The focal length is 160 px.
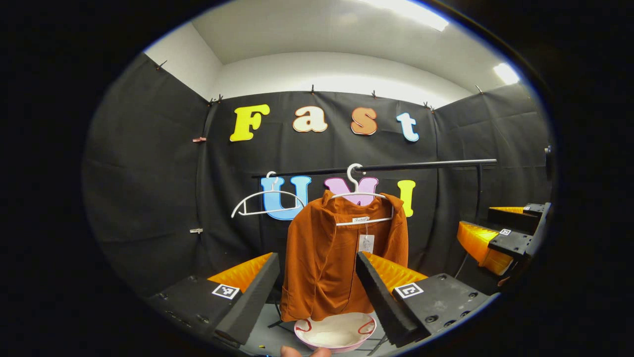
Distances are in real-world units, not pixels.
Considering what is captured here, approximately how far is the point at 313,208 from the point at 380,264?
31.8 cm

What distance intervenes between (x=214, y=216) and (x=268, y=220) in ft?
1.364

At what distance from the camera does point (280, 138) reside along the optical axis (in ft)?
3.345

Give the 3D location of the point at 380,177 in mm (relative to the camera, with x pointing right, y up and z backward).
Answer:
(442, 20, -1019)

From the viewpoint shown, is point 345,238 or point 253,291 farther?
point 345,238

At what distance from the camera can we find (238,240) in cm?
94.3

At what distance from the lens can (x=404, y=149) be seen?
1044 mm

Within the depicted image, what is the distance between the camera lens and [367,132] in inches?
41.56

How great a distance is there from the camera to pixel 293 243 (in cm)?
41.5

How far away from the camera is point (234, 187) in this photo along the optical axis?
3.173 ft

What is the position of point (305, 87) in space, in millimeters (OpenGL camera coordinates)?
(-83, 870, -1090)

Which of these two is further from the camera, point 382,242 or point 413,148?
point 413,148

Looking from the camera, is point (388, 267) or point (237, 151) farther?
point (237, 151)

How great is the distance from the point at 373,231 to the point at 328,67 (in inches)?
60.53

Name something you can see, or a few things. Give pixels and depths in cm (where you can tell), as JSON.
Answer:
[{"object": "pink-rimmed white hamper", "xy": [335, 331]}, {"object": "rust-orange ribbed shirt", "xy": [342, 257], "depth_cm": 48.0}]

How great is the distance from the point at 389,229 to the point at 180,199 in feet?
3.760

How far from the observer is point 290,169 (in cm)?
101.1

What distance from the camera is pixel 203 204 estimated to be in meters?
0.903
